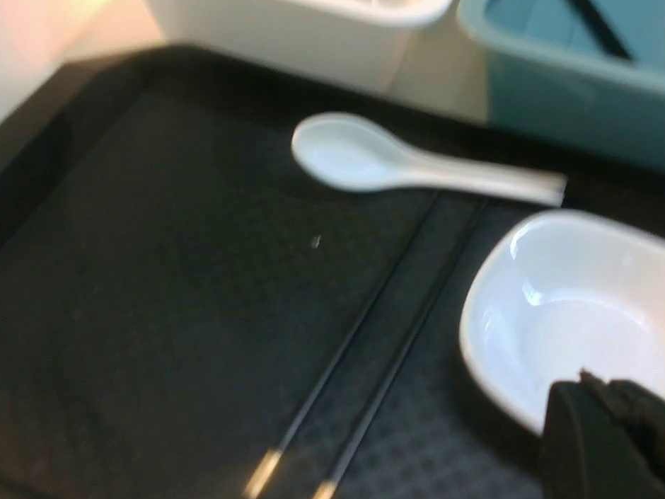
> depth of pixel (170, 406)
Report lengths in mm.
Maybe 308 mm.
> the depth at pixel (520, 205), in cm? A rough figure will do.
That's 38 cm.
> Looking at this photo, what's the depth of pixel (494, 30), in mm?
Roughly 350 mm from the viewpoint.
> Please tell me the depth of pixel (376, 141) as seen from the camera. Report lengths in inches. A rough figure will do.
Approximately 15 in.
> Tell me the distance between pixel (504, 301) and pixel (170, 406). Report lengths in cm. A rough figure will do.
Estimated: 17 cm.
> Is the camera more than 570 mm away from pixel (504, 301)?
no
